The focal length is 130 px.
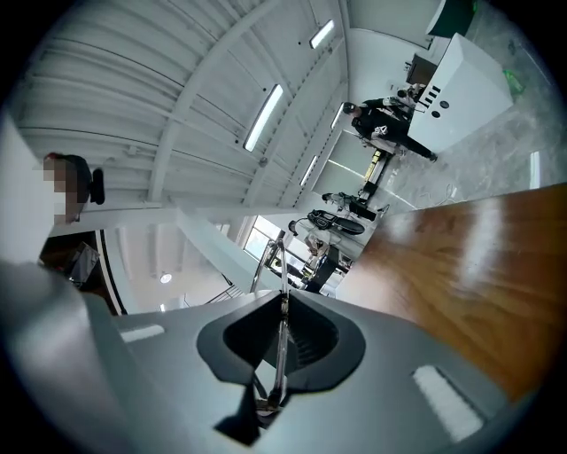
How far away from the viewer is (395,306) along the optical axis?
26.9 cm

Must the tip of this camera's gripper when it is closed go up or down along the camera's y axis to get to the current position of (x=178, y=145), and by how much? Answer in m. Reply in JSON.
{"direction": "up", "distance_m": 1.012}

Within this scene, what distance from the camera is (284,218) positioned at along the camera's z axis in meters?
6.142

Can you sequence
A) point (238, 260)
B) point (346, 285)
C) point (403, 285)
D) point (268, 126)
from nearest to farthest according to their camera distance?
point (403, 285) → point (346, 285) → point (238, 260) → point (268, 126)

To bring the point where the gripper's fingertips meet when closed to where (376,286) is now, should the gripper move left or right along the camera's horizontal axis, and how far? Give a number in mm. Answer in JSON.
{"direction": "right", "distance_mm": 352}

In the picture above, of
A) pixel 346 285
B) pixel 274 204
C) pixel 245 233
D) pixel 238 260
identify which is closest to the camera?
pixel 346 285

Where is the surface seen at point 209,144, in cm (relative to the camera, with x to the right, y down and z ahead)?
(-108.7, -113.0, 160.0)

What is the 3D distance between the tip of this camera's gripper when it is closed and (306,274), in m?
1.688

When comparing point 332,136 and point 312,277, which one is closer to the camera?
point 312,277

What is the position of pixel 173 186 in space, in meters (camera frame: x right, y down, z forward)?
(-1.527, -0.507, 1.470)

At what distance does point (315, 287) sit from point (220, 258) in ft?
3.551

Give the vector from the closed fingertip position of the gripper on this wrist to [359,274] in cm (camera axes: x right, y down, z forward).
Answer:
(40.3, 21.9, 53.4)

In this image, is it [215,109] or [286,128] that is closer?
[215,109]

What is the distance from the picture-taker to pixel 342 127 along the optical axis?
4535 millimetres

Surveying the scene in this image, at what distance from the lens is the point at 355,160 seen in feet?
15.397

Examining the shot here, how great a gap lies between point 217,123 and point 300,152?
2.971 metres

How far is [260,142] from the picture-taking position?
2.365m

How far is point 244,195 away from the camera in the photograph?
288.2 centimetres

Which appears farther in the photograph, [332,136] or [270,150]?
[332,136]

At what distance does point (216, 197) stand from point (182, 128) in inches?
50.50

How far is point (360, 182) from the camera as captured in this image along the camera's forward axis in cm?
483.3

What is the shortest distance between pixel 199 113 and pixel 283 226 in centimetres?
529.8

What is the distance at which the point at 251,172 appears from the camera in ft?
8.767

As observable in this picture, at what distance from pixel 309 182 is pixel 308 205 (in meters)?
1.007

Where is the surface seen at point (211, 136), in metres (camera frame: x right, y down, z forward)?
(-0.941, -1.115, 1.389)

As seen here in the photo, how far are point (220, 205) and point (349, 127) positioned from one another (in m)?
5.746

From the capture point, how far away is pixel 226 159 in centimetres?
198.9
